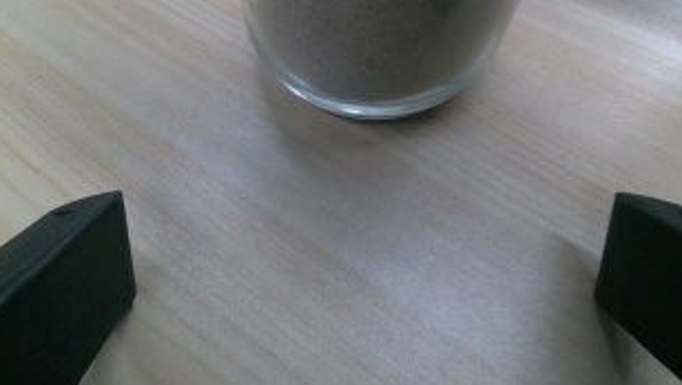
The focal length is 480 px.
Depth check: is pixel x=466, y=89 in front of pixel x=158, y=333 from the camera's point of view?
No.
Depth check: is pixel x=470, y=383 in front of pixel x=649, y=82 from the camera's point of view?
Yes.
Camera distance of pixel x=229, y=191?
I'd say 7.6 centimeters.
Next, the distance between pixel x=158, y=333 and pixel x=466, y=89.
Looks like 6.4 centimeters.
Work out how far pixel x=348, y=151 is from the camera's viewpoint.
Pixel x=348, y=151 sits about 8.0 centimeters away.
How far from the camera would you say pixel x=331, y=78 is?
About 6.9 centimeters.
